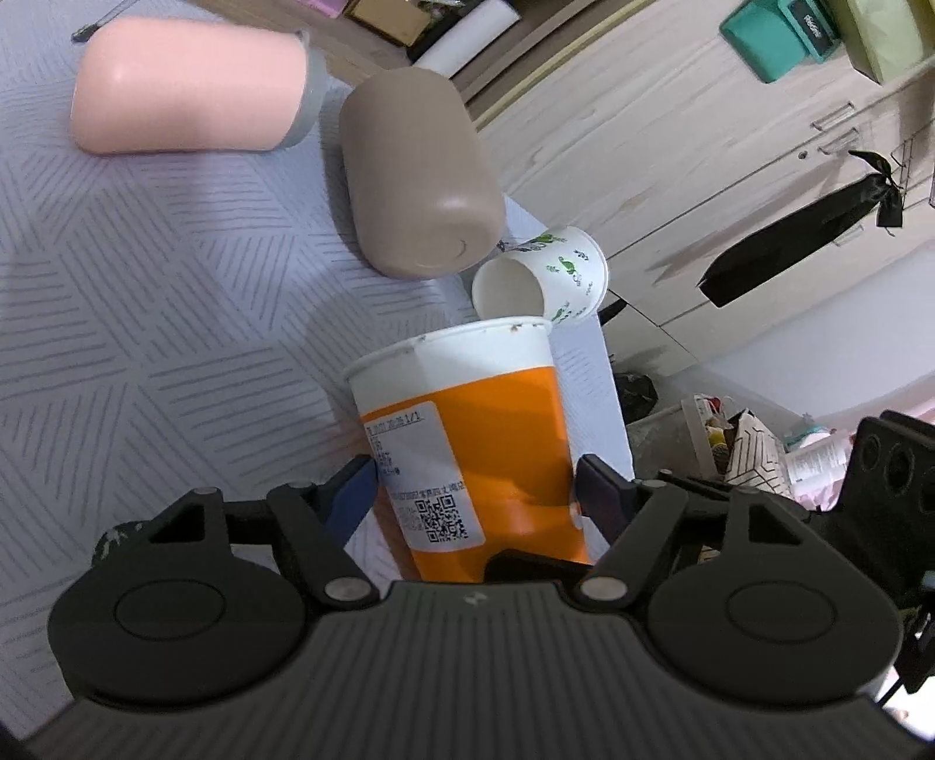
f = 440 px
In which horizontal direction must the pink bottle located at 157,83 be translated to be centred in the frame?

Right

Is the orange paper cup wider than 31 mm across?

Yes

To get to the orange paper cup in this view, which way must the pink bottle located at 157,83 slide, left or right?

Right

Which 3D move takes the tan bottle located at 426,199 to the orange paper cup located at 462,418, stated as camera left/right, up/down and forward/back distances?

17 mm to the right / 85 mm down / 50 mm back

If someone dragged the tan bottle located at 426,199 to the pink bottle located at 157,83, would that drag bring the object closer to the camera or farther from it?

Closer

Which way, up or down in the image, would the tan bottle located at 426,199 have to slide to end up at the pink bottle located at 157,83?

Up

